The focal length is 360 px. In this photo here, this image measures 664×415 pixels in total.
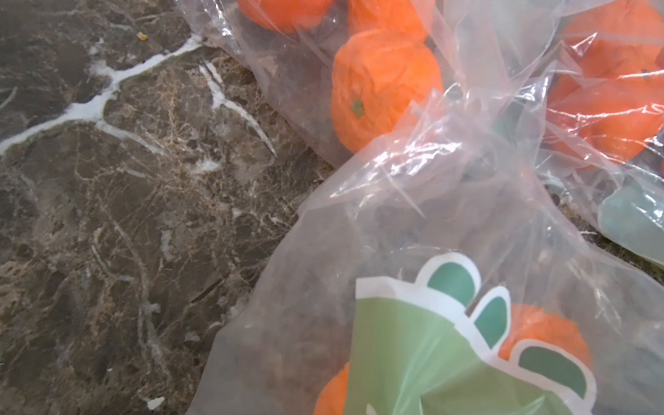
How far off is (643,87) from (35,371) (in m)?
0.353

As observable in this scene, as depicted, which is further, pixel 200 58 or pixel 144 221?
pixel 200 58

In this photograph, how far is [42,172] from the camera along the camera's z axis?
20.3 centimetres

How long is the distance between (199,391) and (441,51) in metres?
0.199

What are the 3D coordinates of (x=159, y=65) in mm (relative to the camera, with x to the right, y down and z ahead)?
(-101, -78, 239)

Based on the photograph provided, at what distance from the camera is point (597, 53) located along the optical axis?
20.9 centimetres

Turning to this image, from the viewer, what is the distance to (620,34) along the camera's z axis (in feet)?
0.737

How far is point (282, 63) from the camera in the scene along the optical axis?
25.1 centimetres

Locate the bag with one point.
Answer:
[505, 413]

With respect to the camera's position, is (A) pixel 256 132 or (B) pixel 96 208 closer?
(B) pixel 96 208

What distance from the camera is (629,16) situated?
0.237 m

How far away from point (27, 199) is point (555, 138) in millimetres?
298

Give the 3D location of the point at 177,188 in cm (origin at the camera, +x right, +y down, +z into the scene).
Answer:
(-8.3, -0.8, 21.0)

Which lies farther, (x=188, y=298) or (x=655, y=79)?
(x=655, y=79)

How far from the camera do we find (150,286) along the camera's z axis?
188mm

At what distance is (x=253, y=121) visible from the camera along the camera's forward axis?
234 millimetres

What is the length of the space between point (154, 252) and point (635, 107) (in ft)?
0.944

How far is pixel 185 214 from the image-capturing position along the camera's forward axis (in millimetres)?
205
